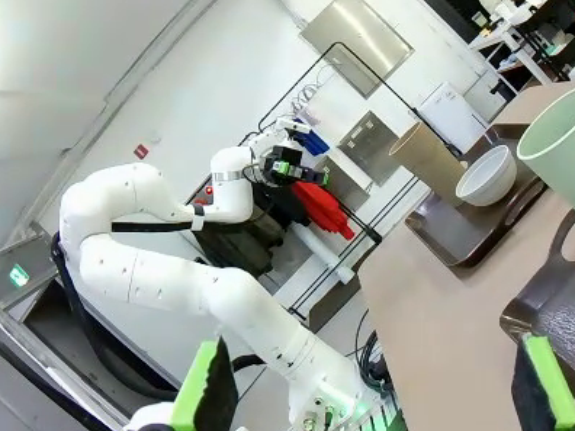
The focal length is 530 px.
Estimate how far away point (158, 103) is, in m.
4.307
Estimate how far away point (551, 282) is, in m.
0.531
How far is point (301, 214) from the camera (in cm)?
447.3
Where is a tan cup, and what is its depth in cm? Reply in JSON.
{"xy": [418, 150], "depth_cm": 91.0}
